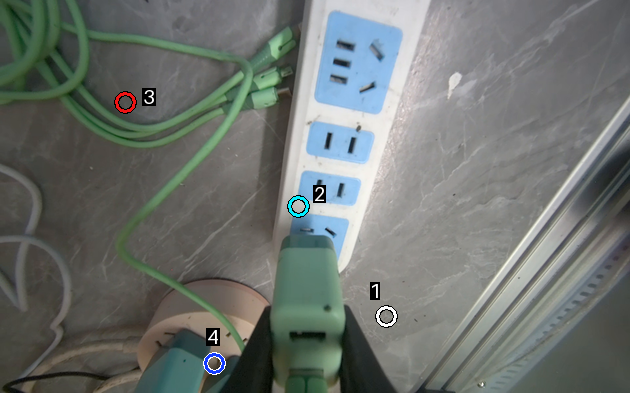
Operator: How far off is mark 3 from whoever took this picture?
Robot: 12.3 centimetres
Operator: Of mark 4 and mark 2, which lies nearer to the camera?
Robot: Mark 2
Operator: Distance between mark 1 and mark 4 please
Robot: 15.3 centimetres
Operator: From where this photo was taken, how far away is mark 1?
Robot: 21.1 centimetres
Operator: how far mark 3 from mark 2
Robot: 11.1 centimetres
